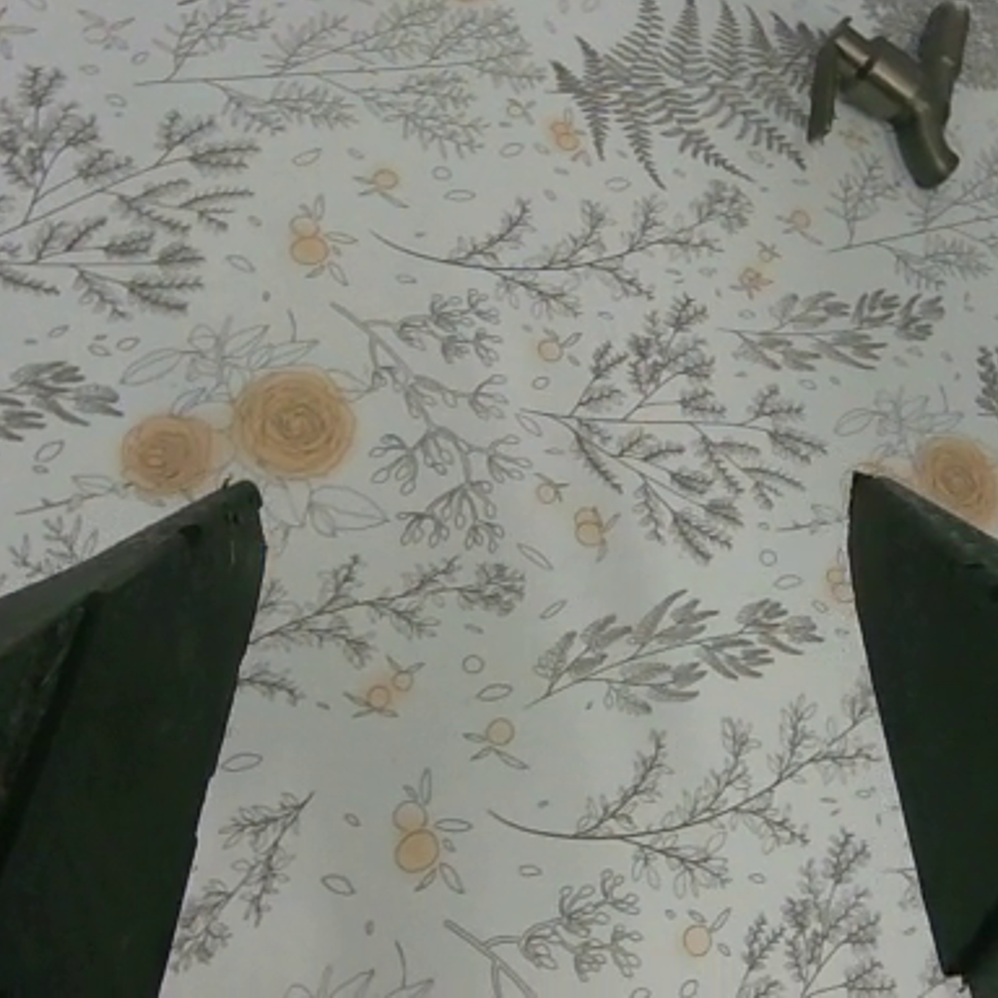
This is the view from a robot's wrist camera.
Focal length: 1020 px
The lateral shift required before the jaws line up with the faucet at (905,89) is 16 centimeters right.
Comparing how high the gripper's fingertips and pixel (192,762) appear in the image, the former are higher.
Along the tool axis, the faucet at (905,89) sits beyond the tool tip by 31 centimeters.
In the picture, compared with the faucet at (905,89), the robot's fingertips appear lower.
